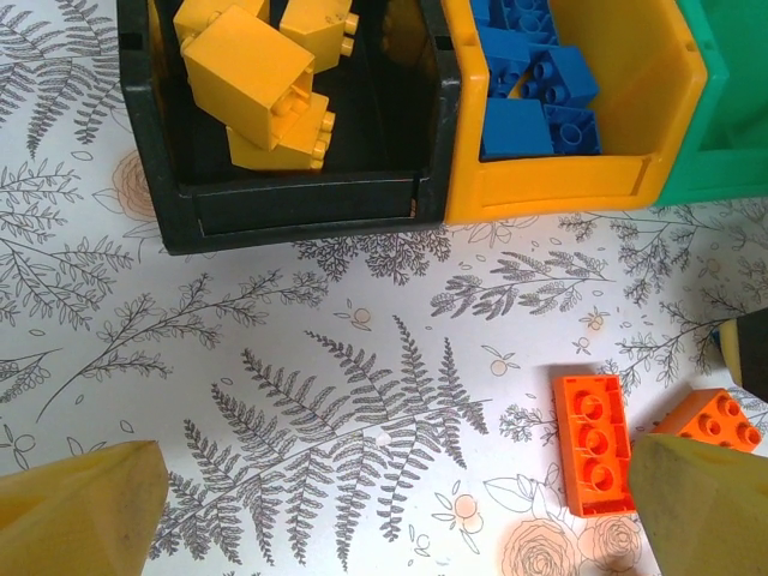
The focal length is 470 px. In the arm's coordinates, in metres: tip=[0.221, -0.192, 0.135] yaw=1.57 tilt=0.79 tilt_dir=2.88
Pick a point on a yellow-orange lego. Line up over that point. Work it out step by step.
Yellow-orange lego: at (252, 75)
Going straight down, the gripper lands at: (327, 448)
Gap right in the picture ≈ -0.039 m
Gap up in the picture ≈ 0.134 m
Picture right, in the arm's axes = (cos(yaw), sin(yaw)) = (cos(1.57), sin(1.57)) = (0.001, 1.000)
Picture up, in the arm's axes = (-sin(yaw), cos(yaw)) = (-1.000, 0.001)
Move = gap right × picture right + gap up × picture up = -0.039 × (0.001, 1.000) + 0.134 × (-1.000, 0.001) = (-0.134, -0.039) m
Goal = tip + move = (0.221, -0.192) + (-0.134, -0.039) = (0.087, -0.231) m
Distance to move = √((-0.134)² + (-0.039)²) = 0.140 m
Lined up before the move (within 0.02 m)? 0.140 ≥ 0.02, so no
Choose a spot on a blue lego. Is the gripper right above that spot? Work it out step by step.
Blue lego: at (564, 81)
Going straight down, the gripper lands at: (327, 448)
Gap right in the picture ≈ 0.118 m
Gap up in the picture ≈ 0.185 m
Picture right, in the arm's axes = (cos(yaw), sin(yaw)) = (cos(1.57), sin(1.57)) = (0.001, 1.000)
Picture up, in the arm's axes = (-sin(yaw), cos(yaw)) = (-1.000, 0.001)
Move = gap right × picture right + gap up × picture up = 0.118 × (0.001, 1.000) + 0.185 × (-1.000, 0.001) = (-0.185, 0.118) m
Goal = tip + move = (0.221, -0.192) + (-0.185, 0.118) = (0.036, -0.074) m
Distance to move = √((-0.185)² + 0.118²) = 0.219 m
Lined up (within 0.02 m)? 0.219 ≥ 0.02, so no
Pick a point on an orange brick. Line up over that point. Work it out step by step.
Orange brick: at (588, 401)
Going straight down, the gripper lands at: (327, 448)
Gap right in the picture ≈ 0.128 m
Gap up in the picture ≈ 0.019 m
Picture right, in the arm's axes = (cos(yaw), sin(yaw)) = (cos(1.57), sin(1.57)) = (0.001, 1.000)
Picture up, in the arm's axes = (-sin(yaw), cos(yaw)) = (-1.000, 0.001)
Move = gap right × picture right + gap up × picture up = 0.128 × (0.001, 1.000) + 0.019 × (-1.000, 0.001) = (-0.019, 0.128) m
Goal = tip + move = (0.221, -0.192) + (-0.019, 0.128) = (0.202, -0.064) m
Distance to move = √((-0.019)² + 0.128²) = 0.129 m
Lined up before the move (within 0.02 m)? 0.129 ≥ 0.02, so no
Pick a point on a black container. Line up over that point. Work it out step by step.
Black container: at (382, 180)
Going straight down, the gripper lands at: (327, 448)
Gap right in the picture ≈ 0.015 m
Gap up in the picture ≈ 0.108 m
Picture right, in the arm's axes = (cos(yaw), sin(yaw)) = (cos(1.57), sin(1.57)) = (0.001, 1.000)
Picture up, in the arm's axes = (-sin(yaw), cos(yaw)) = (-1.000, 0.001)
Move = gap right × picture right + gap up × picture up = 0.015 × (0.001, 1.000) + 0.108 × (-1.000, 0.001) = (-0.108, 0.015) m
Goal = tip + move = (0.221, -0.192) + (-0.108, 0.015) = (0.113, -0.177) m
Distance to move = √((-0.108)² + 0.015²) = 0.109 m
Lined up before the move (within 0.02 m)? 0.109 ≥ 0.02, so no
